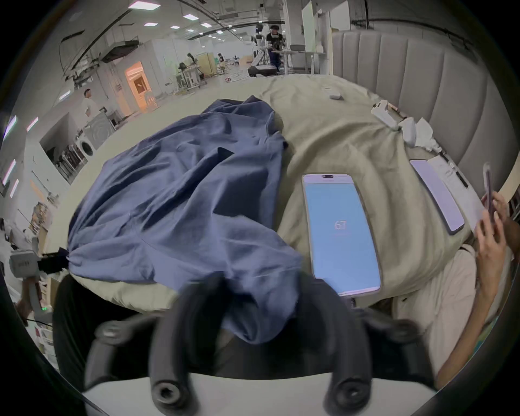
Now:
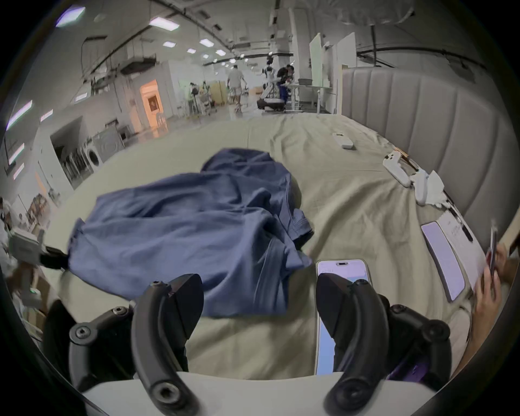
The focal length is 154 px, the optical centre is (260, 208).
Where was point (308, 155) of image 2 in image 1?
[298, 105]
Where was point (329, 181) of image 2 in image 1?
[318, 118]
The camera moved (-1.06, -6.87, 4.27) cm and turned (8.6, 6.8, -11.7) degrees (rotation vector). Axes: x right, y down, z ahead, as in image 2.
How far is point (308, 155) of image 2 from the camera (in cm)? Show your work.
Same point in image 1: (298, 105)
Lens distortion: too large to triangulate
Depth ≈ 34.5 cm
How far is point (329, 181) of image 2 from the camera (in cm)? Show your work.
Same point in image 1: (318, 118)
Lens distortion: too large to triangulate
Depth ≈ 27.5 cm
